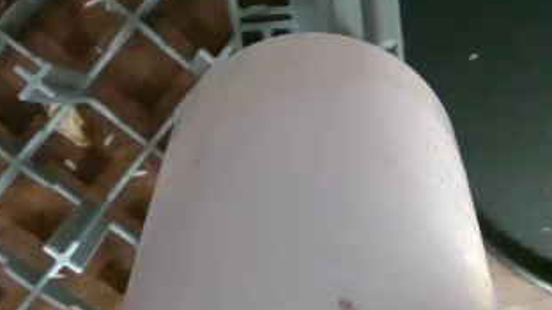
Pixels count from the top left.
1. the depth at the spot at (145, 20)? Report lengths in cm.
25.8
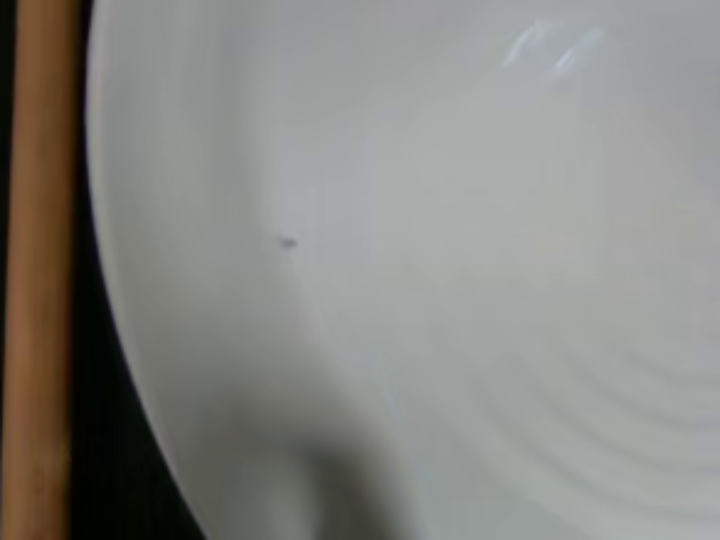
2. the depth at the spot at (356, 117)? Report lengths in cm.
11.9
